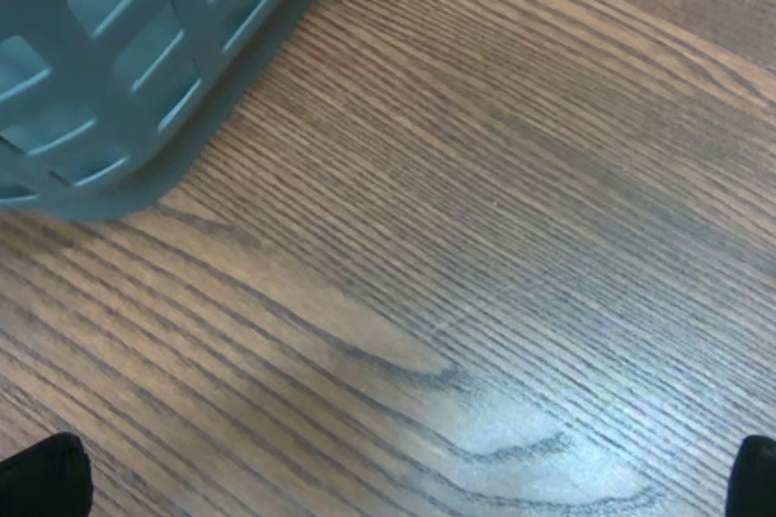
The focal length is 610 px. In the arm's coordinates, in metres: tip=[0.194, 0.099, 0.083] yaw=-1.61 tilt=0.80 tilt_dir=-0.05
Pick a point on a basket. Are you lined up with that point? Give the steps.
Basket: pixel (127, 2)
Where the gripper would land if lowered vertically: (390, 471)
Error right in the picture ≈ -0.058 m
Error up in the picture ≈ 0.092 m
Picture right, in the arm's axes = (cos(yaw), sin(yaw)) = (cos(-1.61), sin(-1.61)) = (-0.039, -0.999)
Picture up, in the arm's axes = (-sin(yaw), cos(yaw)) = (0.999, -0.039)
Move = error right * picture right + error up * picture up = -0.058 * (-0.039, -0.999) + 0.092 * (0.999, -0.039) = (0.094, 0.054) m
Target = tip + move = (0.194, 0.099) + (0.094, 0.054) = (0.288, 0.153) m
Distance to move = sqrt(0.094^2 + 0.054^2) = 0.108 m
Lined up (within 0.02 m)? 0.108 >= 0.02, so no
